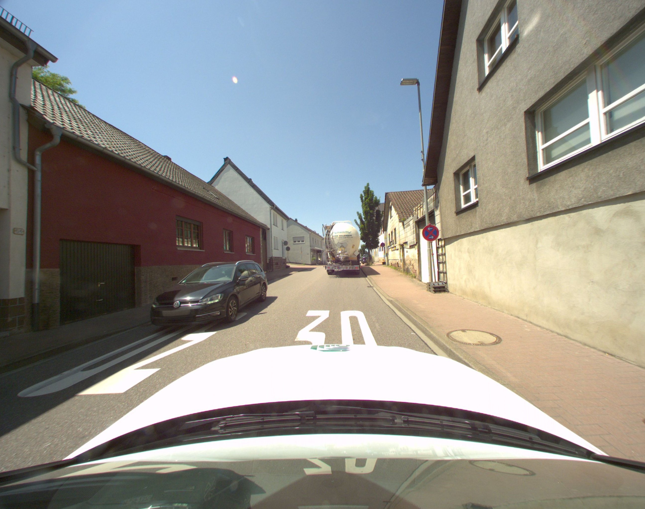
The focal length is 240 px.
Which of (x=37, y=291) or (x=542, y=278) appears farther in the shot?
(x=37, y=291)

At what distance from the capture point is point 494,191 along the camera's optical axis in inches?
204

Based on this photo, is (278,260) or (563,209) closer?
(563,209)

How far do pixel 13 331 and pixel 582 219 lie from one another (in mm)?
10396

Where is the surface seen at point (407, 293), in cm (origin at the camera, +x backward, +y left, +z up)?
(-885, -295, -145)

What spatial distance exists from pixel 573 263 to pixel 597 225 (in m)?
0.61

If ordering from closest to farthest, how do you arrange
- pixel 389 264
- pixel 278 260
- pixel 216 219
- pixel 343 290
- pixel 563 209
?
pixel 563 209
pixel 343 290
pixel 216 219
pixel 389 264
pixel 278 260

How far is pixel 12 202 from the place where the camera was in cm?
511

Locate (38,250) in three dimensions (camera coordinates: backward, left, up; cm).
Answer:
(-549, 657, 7)

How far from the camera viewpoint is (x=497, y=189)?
5.05 metres

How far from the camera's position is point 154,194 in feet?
30.7

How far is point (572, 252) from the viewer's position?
3.48 m

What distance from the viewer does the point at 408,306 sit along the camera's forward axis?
6490 mm

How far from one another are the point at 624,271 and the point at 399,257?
14768mm

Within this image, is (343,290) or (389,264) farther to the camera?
(389,264)

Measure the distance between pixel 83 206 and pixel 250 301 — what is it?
5.17 m

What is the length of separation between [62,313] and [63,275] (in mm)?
901

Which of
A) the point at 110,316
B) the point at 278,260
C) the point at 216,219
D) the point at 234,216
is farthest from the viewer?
the point at 278,260

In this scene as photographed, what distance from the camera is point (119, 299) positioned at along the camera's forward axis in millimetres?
7797

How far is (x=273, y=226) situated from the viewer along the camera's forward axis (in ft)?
90.9

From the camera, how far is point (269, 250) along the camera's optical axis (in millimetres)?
26021

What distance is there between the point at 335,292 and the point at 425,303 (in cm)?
409

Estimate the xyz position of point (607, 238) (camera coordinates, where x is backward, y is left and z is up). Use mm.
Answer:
(-2985, -3470, 178)
